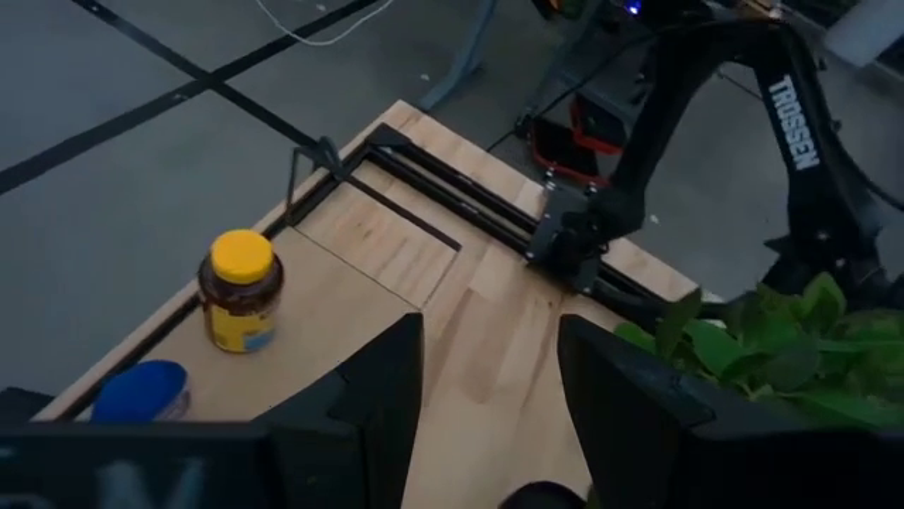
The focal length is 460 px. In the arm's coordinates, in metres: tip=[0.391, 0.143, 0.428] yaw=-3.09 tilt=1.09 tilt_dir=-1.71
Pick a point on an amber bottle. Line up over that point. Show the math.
Amber bottle: pixel (242, 289)
Going straight down, the gripper lands: below the image
Gap right in the image: about -0.108 m
Gap up in the image: about 0.174 m
Image right, in the arm's axes = (cos(yaw), sin(yaw)) = (cos(-3.09), sin(-3.09)) = (-0.999, -0.052)
Image up, in the arm's axes = (-sin(yaw), cos(yaw)) = (0.052, -0.999)
Move = gap right * image right + gap up * image up = -0.108 * (-0.999, -0.052) + 0.174 * (0.052, -0.999) = (0.117, -0.168) m
Goal = tip + move = (0.391, 0.143) + (0.117, -0.168) = (0.508, -0.025) m
Length of the move = sqrt(0.117^2 + (-0.168)^2) = 0.205 m
Already lined up (within 0.02 m)? 0.205 >= 0.02, so no
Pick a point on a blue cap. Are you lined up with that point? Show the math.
Blue cap: pixel (141, 389)
Going straight down, the gripper lands: below the image
Gap right in the image: about -0.155 m
Gap up in the image: about 0.088 m
Image right, in the arm's axes = (cos(yaw), sin(yaw)) = (cos(-3.09), sin(-3.09)) = (-0.999, -0.052)
Image up, in the arm's axes = (-sin(yaw), cos(yaw)) = (0.052, -0.999)
Move = gap right * image right + gap up * image up = -0.155 * (-0.999, -0.052) + 0.088 * (0.052, -0.999) = (0.159, -0.080) m
Goal = tip + move = (0.391, 0.143) + (0.159, -0.080) = (0.550, 0.063) m
Length of the move = sqrt(0.159^2 + (-0.080)^2) = 0.178 m
Lined up (within 0.02 m)? 0.178 >= 0.02, so no
